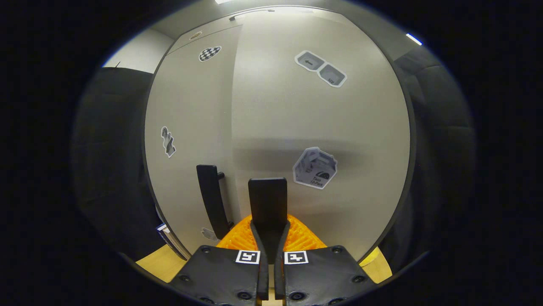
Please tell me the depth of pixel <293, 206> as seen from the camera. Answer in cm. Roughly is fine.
Close to 14 cm.
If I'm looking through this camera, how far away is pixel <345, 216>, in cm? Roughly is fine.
14 cm, roughly.
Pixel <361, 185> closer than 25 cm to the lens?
Yes.
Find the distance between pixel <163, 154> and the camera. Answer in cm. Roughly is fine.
18 cm.
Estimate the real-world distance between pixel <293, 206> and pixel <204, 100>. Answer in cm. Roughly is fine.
Around 19 cm.
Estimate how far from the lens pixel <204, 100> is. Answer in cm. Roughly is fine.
16 cm.
